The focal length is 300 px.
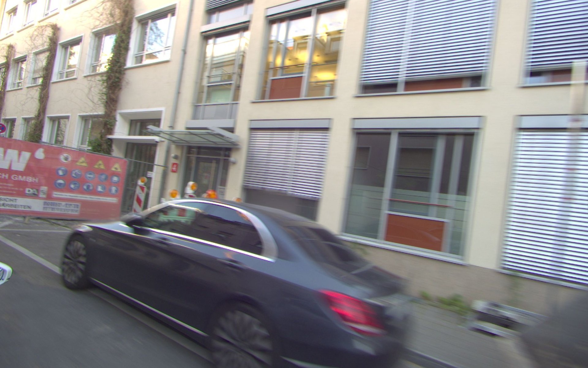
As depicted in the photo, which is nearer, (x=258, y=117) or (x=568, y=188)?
(x=568, y=188)

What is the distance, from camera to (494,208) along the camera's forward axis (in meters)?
5.43

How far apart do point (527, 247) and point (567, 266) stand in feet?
1.87

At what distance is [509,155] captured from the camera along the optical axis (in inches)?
212

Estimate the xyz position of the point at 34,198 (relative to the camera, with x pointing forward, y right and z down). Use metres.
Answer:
(7.62, -6.57, 0.15)

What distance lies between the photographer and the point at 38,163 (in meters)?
7.63

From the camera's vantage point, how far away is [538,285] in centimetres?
500

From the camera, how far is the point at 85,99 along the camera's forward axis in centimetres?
1412

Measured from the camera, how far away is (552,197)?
508 centimetres

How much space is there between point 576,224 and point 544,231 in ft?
1.36

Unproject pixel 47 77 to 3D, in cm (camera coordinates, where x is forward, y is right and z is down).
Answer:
(1640, -1348, -599)

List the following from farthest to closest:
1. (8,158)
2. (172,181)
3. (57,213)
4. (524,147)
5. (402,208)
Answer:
1. (172,181)
2. (57,213)
3. (8,158)
4. (402,208)
5. (524,147)

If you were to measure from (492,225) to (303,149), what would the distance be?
171 inches

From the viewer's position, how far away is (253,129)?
8556 mm

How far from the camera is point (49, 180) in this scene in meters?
7.77

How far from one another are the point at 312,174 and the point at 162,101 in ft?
22.3

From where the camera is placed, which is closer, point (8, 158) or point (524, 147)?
point (524, 147)

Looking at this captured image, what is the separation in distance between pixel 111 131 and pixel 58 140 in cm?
763

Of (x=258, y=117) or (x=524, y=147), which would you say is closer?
(x=524, y=147)

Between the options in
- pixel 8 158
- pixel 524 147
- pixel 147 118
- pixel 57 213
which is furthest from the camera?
pixel 147 118

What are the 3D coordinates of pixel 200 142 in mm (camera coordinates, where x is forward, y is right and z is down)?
(9923, -3106, -1563)

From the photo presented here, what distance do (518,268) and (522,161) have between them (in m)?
1.80

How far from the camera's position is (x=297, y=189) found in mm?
7664
